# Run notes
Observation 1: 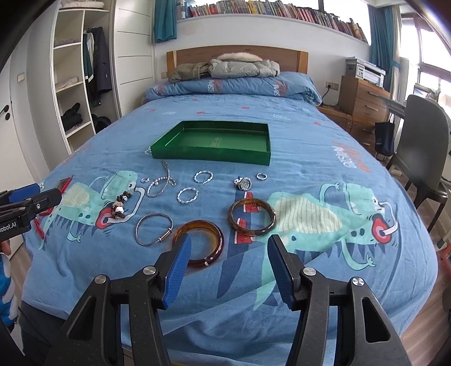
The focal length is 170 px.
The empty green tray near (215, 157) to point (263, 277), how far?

About 28.1 cm

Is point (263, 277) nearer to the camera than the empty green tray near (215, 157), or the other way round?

Point (263, 277)

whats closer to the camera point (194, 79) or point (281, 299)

Point (281, 299)

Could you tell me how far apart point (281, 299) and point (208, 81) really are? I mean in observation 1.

About 152.0 cm

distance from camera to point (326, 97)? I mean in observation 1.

About 158.3 cm

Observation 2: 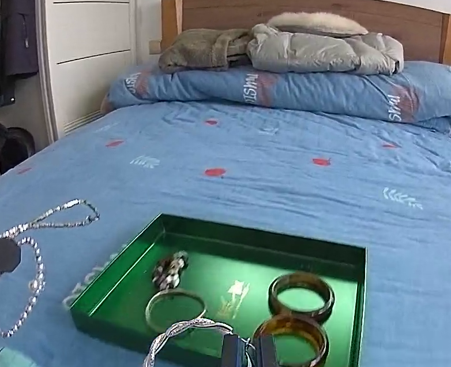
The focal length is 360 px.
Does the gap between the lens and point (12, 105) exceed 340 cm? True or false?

False

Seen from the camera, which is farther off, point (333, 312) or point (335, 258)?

Point (335, 258)

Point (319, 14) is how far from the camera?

About 136.8 cm

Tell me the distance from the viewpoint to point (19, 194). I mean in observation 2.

About 72.1 cm

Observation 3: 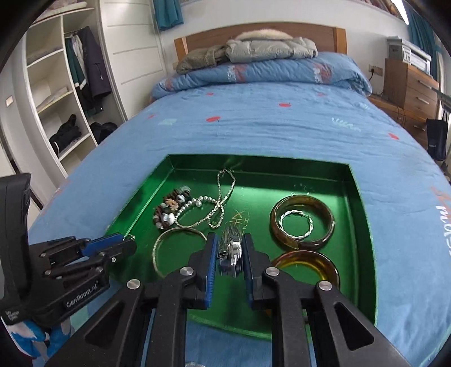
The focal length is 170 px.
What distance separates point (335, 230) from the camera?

About 17.3 cm

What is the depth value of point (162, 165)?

About 27.9 cm

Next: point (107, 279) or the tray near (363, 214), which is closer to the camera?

Point (107, 279)

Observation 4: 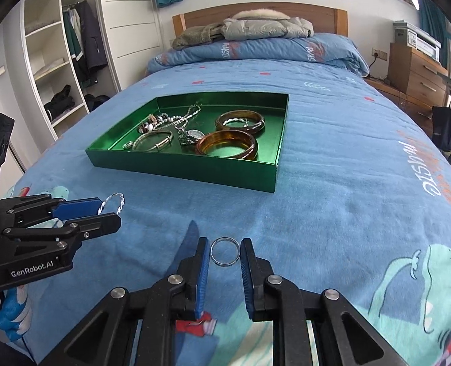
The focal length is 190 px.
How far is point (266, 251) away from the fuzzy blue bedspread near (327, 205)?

About 7.8 cm

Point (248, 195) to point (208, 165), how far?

About 4.9 cm

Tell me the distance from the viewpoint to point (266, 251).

About 13.8 cm

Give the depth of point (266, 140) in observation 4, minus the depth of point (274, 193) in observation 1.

-6.4 cm

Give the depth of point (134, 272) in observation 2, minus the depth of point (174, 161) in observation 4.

24.9 cm

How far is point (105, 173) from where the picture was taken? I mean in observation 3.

About 36.8 cm

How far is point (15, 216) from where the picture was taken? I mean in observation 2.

About 62.3 cm

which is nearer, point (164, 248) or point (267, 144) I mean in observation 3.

Point (164, 248)

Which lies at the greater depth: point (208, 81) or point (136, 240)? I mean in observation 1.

Point (208, 81)

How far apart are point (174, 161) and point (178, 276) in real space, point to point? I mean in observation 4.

About 14.3 cm

